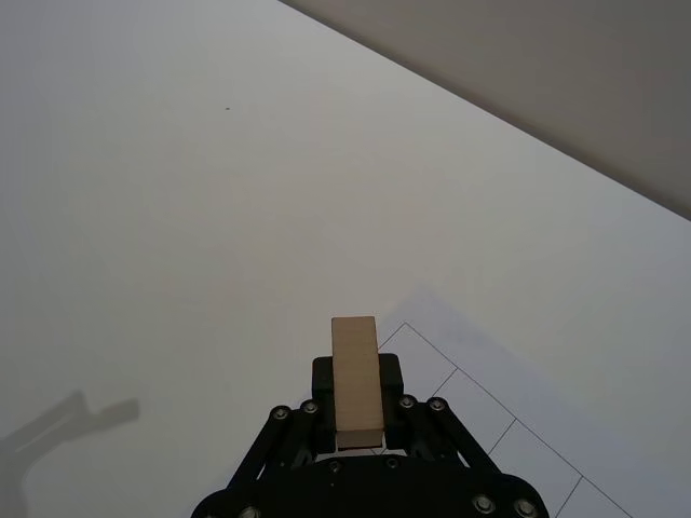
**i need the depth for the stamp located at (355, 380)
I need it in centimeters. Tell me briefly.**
Relative to the camera, the stamp located at (355, 380) sits at a depth of 16.0 cm.

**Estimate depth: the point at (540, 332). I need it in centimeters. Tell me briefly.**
The point at (540, 332) is at a depth of 24.3 cm.

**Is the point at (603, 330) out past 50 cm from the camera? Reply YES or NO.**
NO.

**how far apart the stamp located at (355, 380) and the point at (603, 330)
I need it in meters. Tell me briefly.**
Straight-line distance, the stamp located at (355, 380) to the point at (603, 330): 0.165 m.

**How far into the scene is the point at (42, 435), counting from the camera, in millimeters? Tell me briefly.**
The distance from the camera to the point at (42, 435) is 221 mm.

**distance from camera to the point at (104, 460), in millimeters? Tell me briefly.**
In camera coordinates, the point at (104, 460) has a depth of 214 mm.

